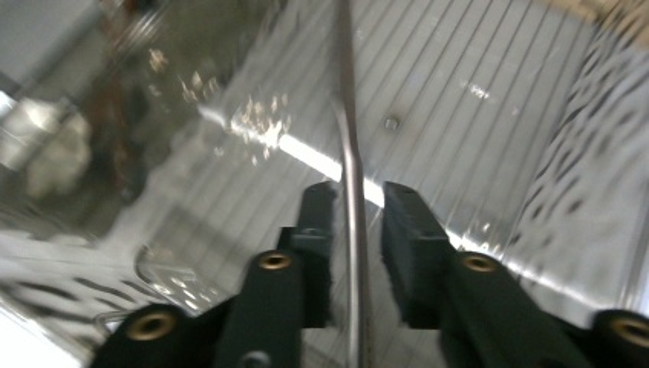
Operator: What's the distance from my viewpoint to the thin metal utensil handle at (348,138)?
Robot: 17.1 cm.
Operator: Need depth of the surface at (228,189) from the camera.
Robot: 16.7 cm.
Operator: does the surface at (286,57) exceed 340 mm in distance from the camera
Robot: No.
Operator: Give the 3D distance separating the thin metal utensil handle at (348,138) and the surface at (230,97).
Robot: 6.8 cm.
